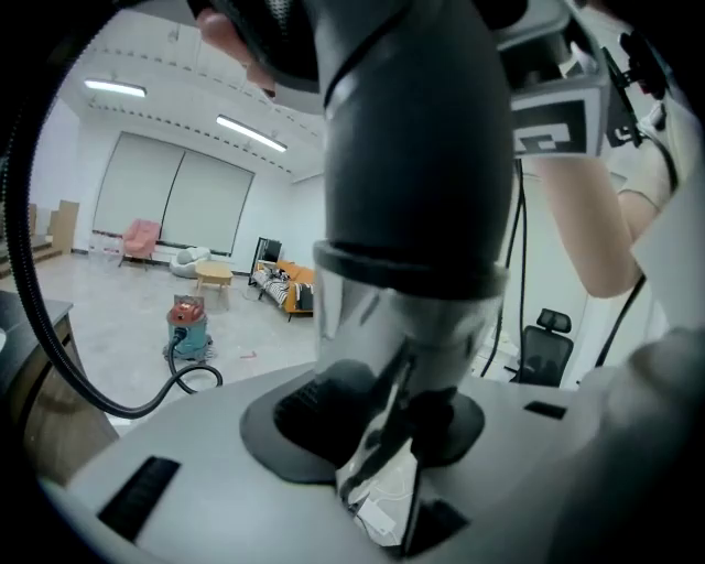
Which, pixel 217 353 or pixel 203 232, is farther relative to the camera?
pixel 203 232

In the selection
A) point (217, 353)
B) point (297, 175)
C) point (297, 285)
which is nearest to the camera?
point (217, 353)

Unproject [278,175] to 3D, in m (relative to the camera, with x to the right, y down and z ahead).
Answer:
(-2.046, -2.795, 3.730)

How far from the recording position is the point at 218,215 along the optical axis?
122.55 inches

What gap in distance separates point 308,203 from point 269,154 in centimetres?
155.0

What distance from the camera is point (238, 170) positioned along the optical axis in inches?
121.36

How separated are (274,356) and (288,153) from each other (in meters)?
3.843

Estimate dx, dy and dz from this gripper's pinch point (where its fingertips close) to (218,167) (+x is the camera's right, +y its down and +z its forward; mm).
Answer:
(-3164, -2674, 2629)

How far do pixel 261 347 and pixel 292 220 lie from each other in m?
3.299

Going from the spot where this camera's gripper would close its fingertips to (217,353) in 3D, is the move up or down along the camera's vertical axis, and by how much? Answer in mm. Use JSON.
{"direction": "down", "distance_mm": 562}

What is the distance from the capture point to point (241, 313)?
1.973m

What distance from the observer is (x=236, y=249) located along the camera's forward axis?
11.679ft

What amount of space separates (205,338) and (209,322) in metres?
0.613

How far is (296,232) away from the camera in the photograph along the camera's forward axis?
11.954 feet

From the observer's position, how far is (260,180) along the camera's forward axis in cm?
347.9

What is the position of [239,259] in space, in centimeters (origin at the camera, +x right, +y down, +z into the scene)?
(-291.2, -55.7, 367.1)

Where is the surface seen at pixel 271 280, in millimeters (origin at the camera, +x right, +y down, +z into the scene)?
(-1418, -21, 2630)

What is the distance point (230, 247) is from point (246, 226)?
2.125ft

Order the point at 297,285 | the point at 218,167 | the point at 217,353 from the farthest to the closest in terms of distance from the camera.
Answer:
the point at 218,167 → the point at 297,285 → the point at 217,353

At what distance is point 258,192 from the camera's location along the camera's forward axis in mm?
3541

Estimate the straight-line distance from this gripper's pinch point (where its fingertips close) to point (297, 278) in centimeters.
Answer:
290.0

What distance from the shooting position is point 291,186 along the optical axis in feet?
13.306

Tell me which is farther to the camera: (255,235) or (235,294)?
(255,235)

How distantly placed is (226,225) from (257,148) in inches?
75.95

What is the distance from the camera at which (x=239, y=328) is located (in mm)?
1616
